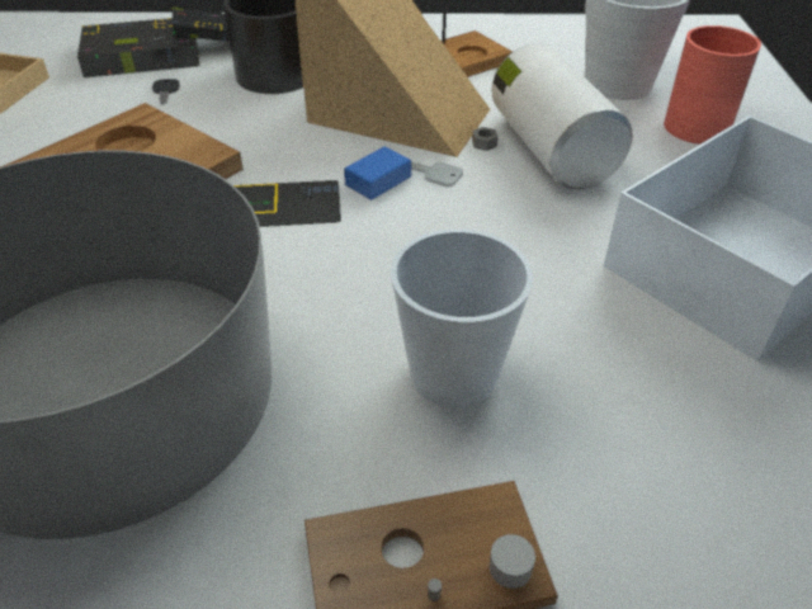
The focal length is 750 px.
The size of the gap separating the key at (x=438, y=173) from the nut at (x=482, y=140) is 0.036 m.
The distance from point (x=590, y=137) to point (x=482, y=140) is 0.100 m.
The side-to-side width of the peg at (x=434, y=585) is 0.006 m.
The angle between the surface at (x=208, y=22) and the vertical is 79 degrees.
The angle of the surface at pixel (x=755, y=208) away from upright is 89 degrees.
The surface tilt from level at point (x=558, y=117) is 45 degrees.
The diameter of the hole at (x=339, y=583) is 0.009 m.
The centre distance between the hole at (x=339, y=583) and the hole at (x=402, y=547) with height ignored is 0.033 m.
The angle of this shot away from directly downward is 47 degrees.
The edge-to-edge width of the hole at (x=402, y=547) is 0.020 m.
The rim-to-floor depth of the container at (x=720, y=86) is 0.071 m.
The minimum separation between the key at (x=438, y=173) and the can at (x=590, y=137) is 0.054 m.
